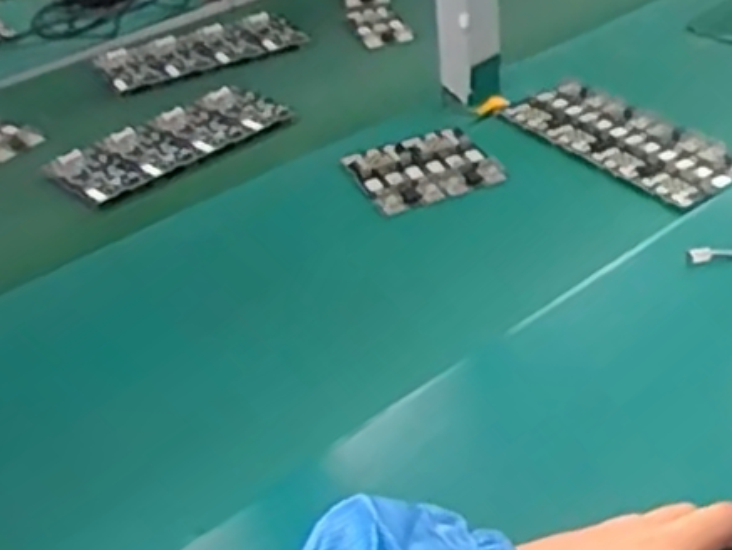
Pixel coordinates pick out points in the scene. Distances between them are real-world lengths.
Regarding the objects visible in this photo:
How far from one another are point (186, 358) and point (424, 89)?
364 millimetres

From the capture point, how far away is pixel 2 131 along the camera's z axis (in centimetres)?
105.4

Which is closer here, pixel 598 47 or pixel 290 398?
pixel 290 398

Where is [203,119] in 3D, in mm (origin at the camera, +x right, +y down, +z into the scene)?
(-157, -150, 1026)

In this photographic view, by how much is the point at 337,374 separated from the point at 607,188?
0.863 ft

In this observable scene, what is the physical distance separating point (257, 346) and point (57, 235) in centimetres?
20.1

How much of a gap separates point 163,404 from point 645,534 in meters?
0.451

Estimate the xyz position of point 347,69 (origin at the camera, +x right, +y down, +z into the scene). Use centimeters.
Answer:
(-1.9, -21.5, 110.8)

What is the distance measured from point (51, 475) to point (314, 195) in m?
0.304

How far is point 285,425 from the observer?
838 mm

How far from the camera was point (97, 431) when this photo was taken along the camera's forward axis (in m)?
0.816

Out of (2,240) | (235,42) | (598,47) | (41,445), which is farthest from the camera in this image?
(235,42)

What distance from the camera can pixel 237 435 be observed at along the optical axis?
2.740 feet

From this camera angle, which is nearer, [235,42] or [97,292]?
[97,292]

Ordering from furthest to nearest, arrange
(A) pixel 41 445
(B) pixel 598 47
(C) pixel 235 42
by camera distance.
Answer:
(C) pixel 235 42, (B) pixel 598 47, (A) pixel 41 445

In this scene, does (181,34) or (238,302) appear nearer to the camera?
(238,302)

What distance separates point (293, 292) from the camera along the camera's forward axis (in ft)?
2.702

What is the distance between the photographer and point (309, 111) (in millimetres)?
1041

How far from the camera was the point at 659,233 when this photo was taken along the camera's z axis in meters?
0.767

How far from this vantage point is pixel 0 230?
0.906 metres

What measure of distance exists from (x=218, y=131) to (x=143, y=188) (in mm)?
105

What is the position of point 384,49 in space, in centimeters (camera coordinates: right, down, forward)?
(2.0, -24.5, 114.7)

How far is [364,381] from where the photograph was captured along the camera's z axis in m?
0.851
